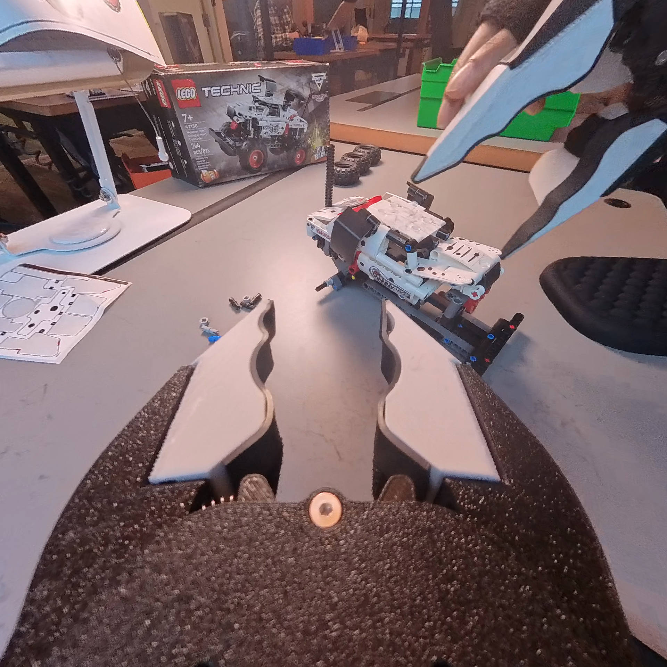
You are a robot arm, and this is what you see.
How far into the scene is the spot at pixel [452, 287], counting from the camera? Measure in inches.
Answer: Roughly 8in.
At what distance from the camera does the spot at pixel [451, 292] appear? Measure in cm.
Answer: Close to 21cm.
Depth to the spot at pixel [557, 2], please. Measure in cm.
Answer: 12cm, roughly.
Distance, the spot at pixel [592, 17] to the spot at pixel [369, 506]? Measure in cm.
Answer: That's roughly 22cm.
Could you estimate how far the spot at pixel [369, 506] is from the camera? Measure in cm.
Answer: That's 5cm.
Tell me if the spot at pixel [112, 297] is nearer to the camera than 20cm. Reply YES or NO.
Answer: NO
